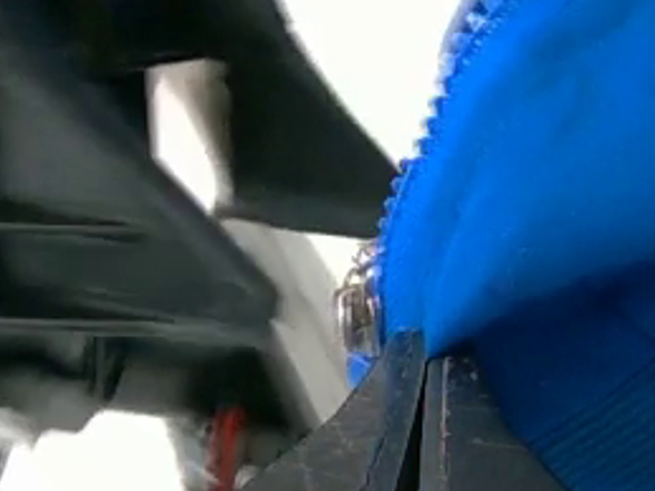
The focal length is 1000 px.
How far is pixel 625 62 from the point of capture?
0.14 metres

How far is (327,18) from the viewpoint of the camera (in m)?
0.55

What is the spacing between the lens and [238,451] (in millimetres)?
506

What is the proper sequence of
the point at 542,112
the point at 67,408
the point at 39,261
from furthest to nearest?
the point at 67,408, the point at 39,261, the point at 542,112

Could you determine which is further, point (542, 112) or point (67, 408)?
point (67, 408)

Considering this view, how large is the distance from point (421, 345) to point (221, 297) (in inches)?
3.93

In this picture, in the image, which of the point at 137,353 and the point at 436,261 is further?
the point at 137,353

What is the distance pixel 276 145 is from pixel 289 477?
0.23 m

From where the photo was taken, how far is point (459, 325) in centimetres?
12.9

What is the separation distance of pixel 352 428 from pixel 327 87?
0.21m

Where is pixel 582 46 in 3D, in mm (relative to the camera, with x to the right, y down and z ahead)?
(36, -28, 136)

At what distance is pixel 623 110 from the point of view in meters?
0.13

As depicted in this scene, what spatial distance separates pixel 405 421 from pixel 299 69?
212 mm

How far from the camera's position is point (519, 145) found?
132 millimetres

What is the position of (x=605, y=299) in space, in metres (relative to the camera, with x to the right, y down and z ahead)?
(0.039, 0.008, 0.137)

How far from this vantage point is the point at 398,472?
0.09 metres

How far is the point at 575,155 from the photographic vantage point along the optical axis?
0.13 metres

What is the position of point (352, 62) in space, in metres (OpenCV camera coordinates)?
(0.014, -0.093, 0.506)

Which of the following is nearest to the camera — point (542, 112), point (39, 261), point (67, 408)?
point (542, 112)

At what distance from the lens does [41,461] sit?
0.83m

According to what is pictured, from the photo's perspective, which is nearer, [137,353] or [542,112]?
[542,112]

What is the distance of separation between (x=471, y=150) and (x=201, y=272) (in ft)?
0.35
